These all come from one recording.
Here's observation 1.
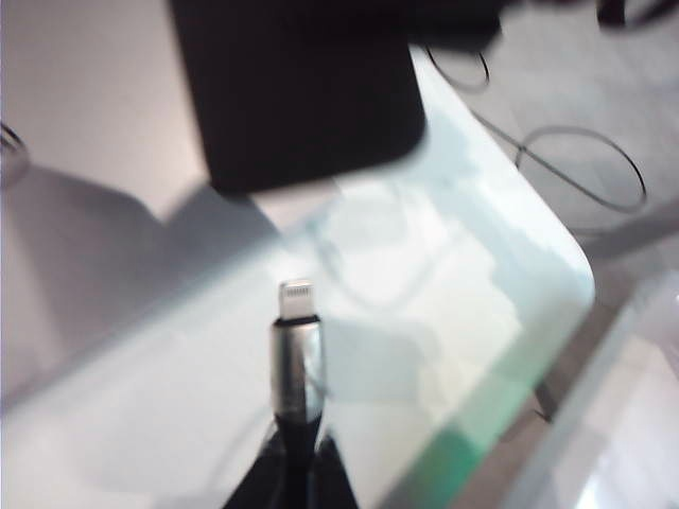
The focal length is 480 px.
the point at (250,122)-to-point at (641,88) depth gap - 199.6 cm
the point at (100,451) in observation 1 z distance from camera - 21.9 cm
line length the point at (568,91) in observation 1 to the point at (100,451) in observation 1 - 203.4 cm
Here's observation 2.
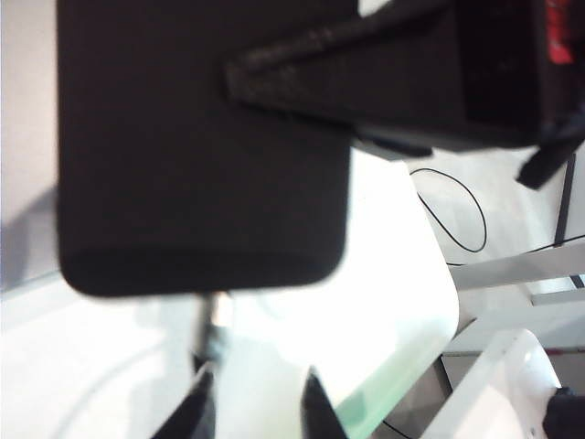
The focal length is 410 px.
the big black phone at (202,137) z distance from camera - 10.8 cm
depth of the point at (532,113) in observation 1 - 169.6 cm
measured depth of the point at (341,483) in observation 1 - 8.0 cm
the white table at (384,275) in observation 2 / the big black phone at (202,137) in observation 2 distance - 28.3 cm
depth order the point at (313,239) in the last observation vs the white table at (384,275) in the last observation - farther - the white table at (384,275) in the last observation
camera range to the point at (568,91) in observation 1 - 186.2 cm
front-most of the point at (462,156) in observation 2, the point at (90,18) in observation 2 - the point at (90,18) in observation 2
